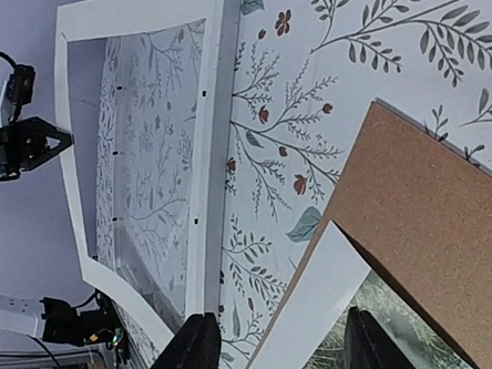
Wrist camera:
Measured only along the gripper's pointing direction, how far away from the fingertips is the pane @ (156,65)? -> 35.8 cm
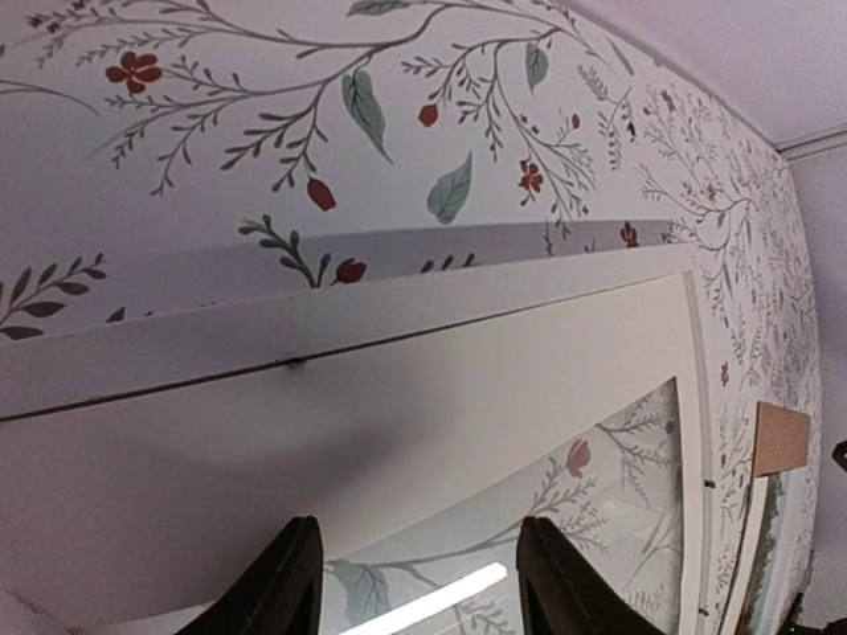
Measured only along the gripper's pointing direction, how far away from the fingertips is the pane @ (610,486)? -> 6.5 cm
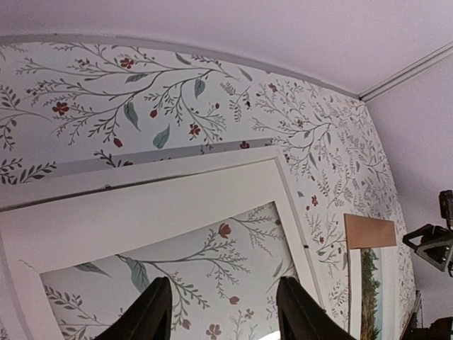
Measured only along the gripper's pointing direction, how far away from the fingertips is the pane @ (224,267)? -> 10.0 cm
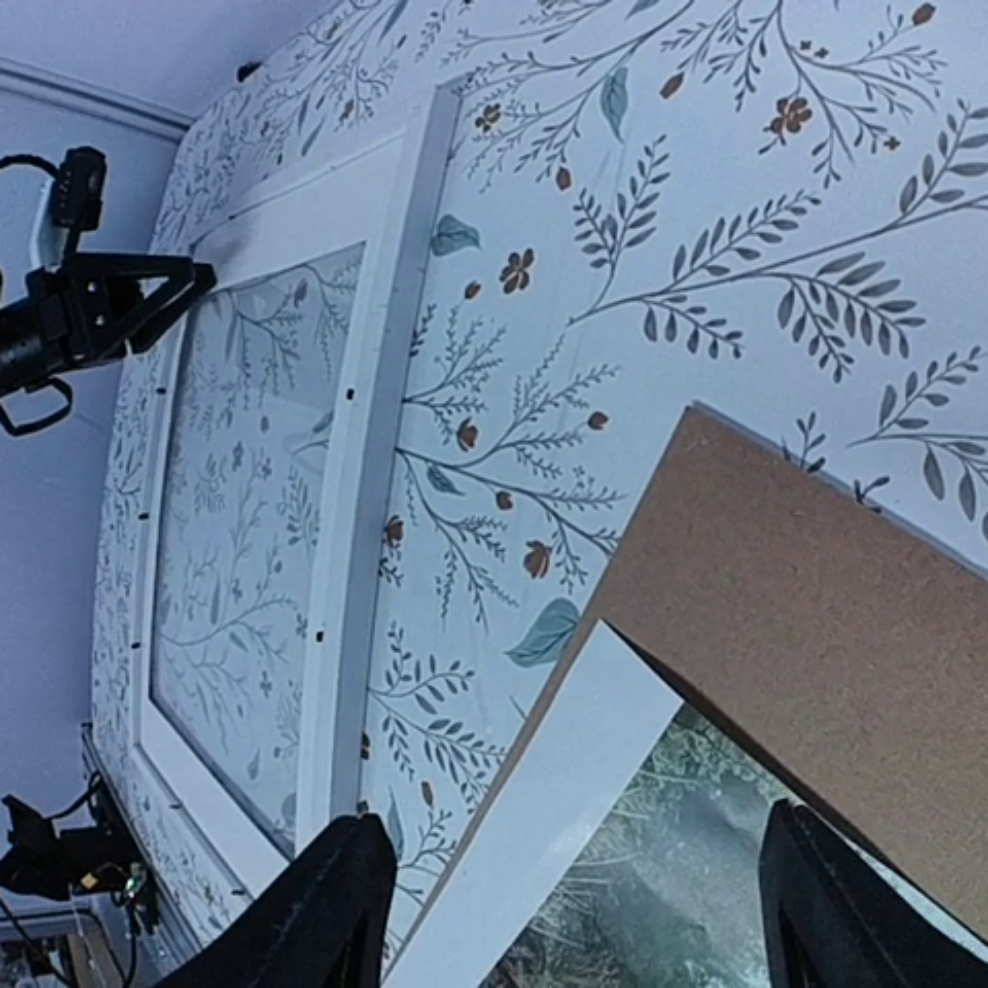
Measured only along the gripper's pointing direction, how far away from the fingertips is the pane @ (262,344)? -> 31.8 cm
